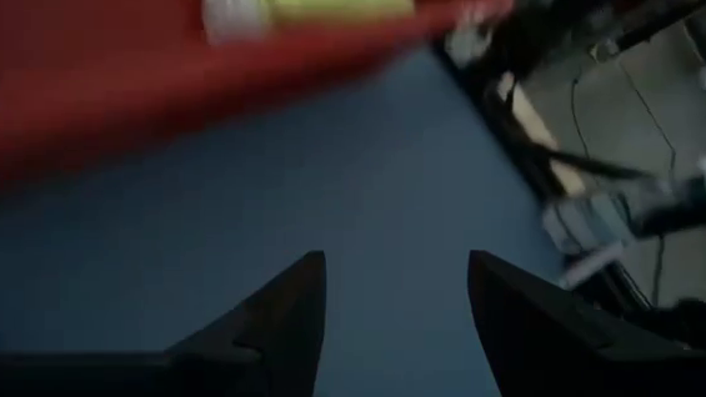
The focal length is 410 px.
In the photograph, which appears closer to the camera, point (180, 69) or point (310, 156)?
point (180, 69)

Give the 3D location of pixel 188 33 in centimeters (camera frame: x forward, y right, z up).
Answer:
(40.5, -16.3, 16.4)

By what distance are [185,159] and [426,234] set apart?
0.306 metres

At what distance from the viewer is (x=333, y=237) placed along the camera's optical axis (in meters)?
0.444

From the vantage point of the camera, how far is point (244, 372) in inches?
2.07

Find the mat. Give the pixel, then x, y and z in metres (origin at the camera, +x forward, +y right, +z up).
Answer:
[395, 295], at (0.465, 0.049, -0.112)

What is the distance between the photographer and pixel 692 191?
56.0 centimetres

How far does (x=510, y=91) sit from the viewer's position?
745 mm

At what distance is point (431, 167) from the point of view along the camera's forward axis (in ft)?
1.900

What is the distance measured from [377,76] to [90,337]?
450 mm

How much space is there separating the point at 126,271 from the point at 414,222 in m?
0.329

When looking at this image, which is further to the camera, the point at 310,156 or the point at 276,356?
the point at 310,156

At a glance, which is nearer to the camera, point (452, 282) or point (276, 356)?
point (276, 356)

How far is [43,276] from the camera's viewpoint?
294 millimetres

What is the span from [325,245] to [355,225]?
0.164 ft

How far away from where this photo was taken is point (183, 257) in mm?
349

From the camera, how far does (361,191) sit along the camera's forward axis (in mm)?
490

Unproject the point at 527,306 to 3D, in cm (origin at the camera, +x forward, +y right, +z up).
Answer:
(7.4, 3.2, -2.0)
